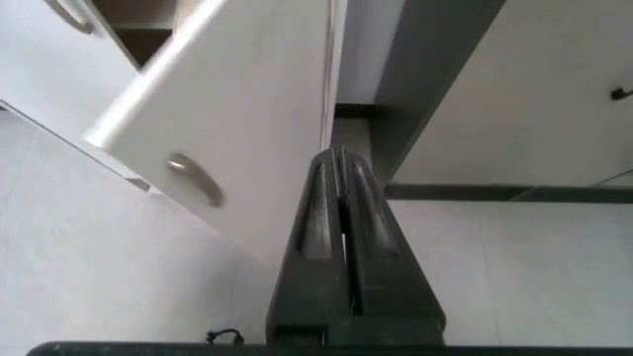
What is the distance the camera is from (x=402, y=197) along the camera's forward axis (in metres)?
1.045

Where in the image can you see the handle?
(192, 178)
